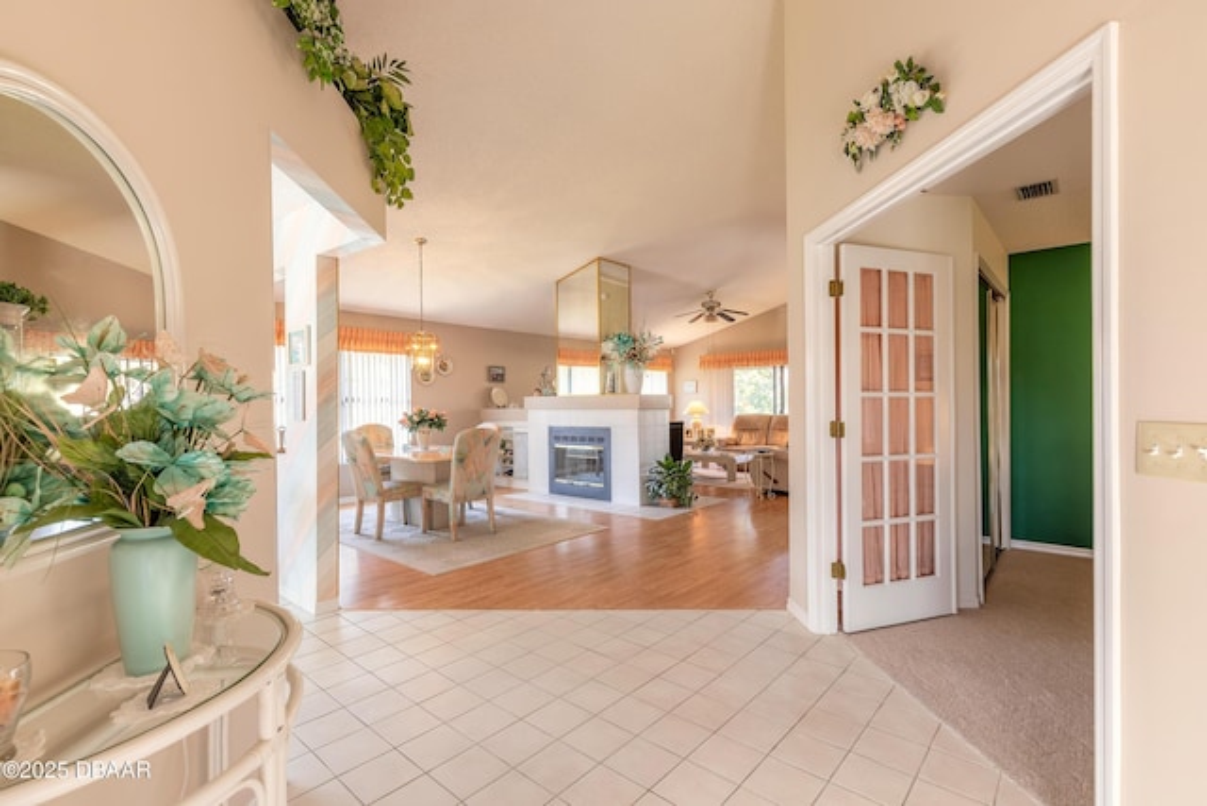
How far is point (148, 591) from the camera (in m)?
0.867
